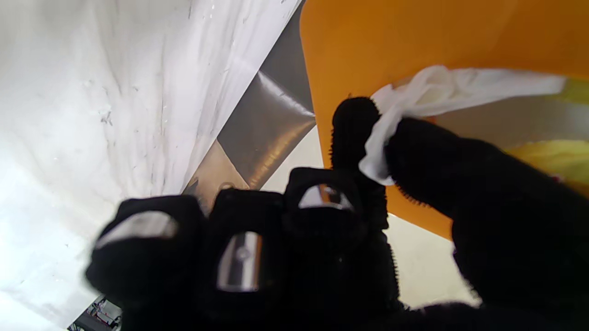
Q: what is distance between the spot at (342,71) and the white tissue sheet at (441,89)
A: Around 5.1 centimeters.
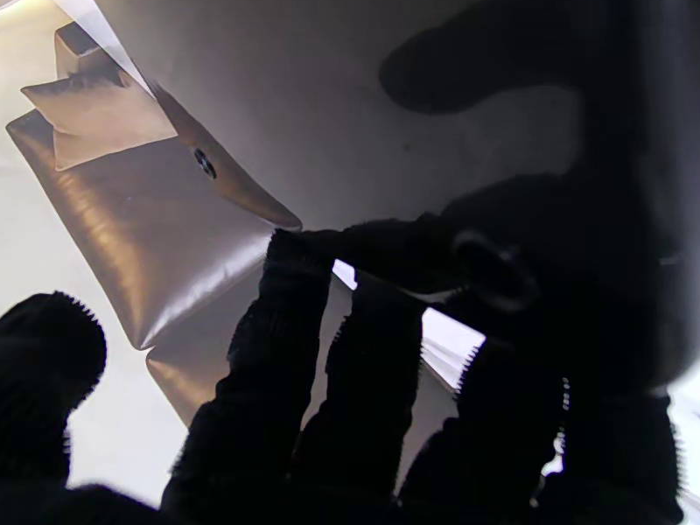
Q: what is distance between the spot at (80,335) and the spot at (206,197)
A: Around 42.5 centimeters.
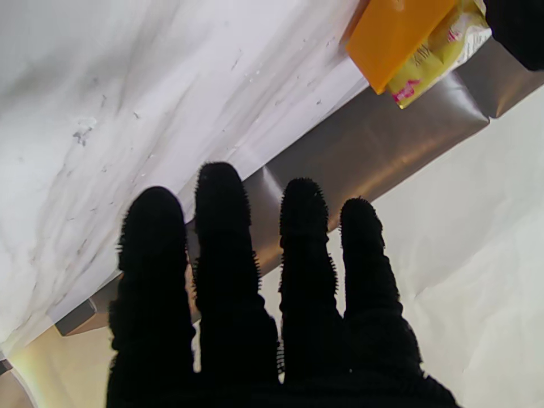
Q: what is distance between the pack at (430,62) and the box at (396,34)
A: Around 3.9 centimeters.
